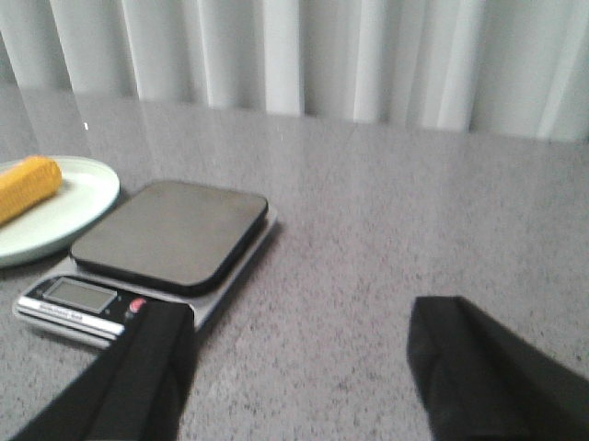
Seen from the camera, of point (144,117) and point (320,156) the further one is point (144,117).
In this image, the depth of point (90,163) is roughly 54.2 centimetres.
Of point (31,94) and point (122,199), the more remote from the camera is point (31,94).
